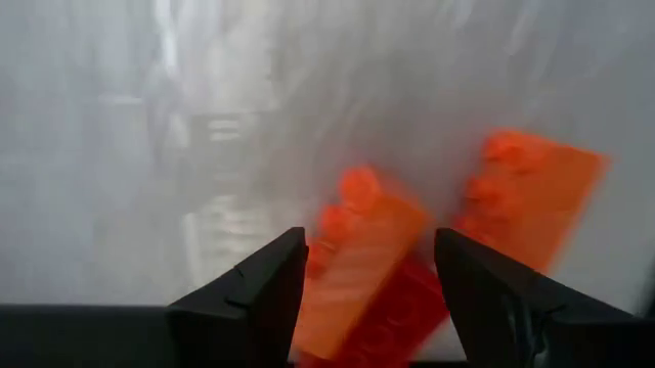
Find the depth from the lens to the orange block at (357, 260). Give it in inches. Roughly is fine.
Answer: 5 in
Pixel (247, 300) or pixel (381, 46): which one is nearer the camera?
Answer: pixel (247, 300)
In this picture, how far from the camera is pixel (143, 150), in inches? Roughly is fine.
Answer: 5 in
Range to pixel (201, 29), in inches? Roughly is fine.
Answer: 5 in
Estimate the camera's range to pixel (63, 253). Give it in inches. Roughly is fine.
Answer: 6 in
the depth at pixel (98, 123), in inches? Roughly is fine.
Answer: 5 in
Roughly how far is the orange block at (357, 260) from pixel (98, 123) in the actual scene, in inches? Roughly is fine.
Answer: 4 in
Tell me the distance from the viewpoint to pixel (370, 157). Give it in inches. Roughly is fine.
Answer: 5 in
